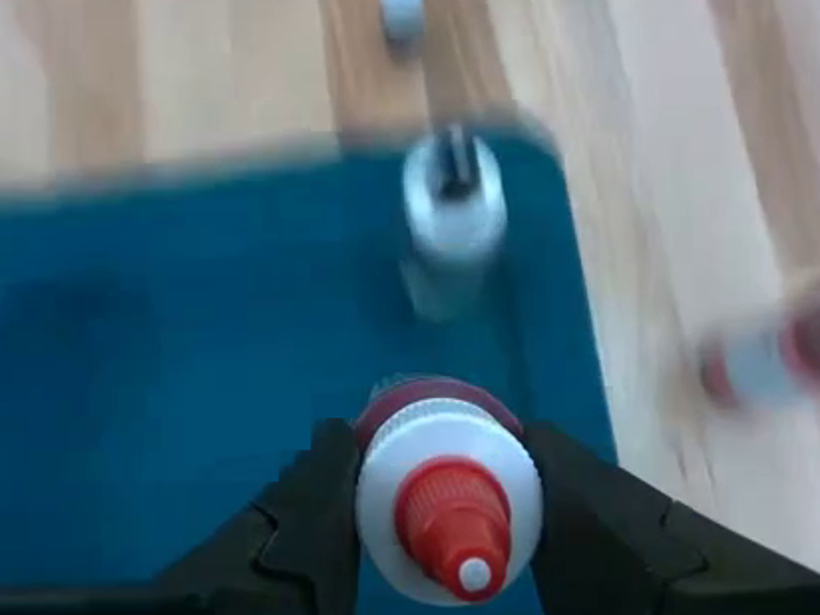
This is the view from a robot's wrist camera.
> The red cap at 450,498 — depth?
8.1cm.
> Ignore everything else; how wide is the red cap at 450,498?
1.4cm.
